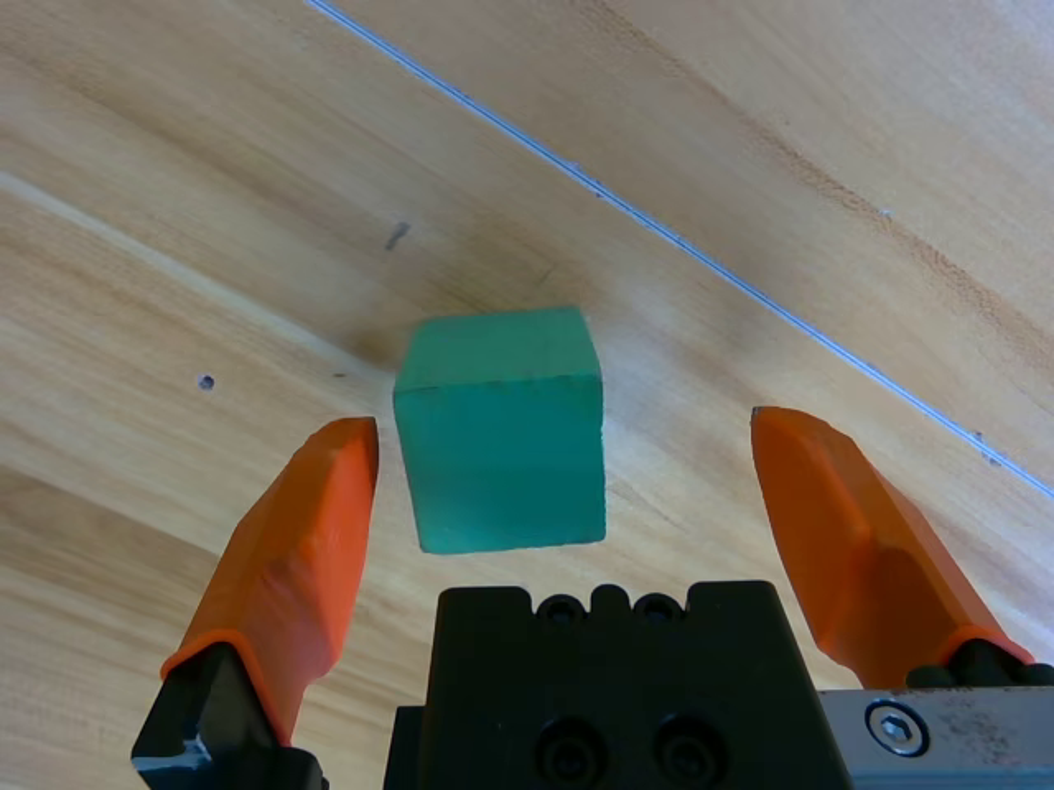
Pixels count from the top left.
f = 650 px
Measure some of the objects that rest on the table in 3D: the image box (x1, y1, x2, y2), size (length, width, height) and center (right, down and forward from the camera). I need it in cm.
- green cube block: [394, 308, 606, 555]; [4.0, 3.9, 4.1]; [-0.5, 0.5, 14.8] cm

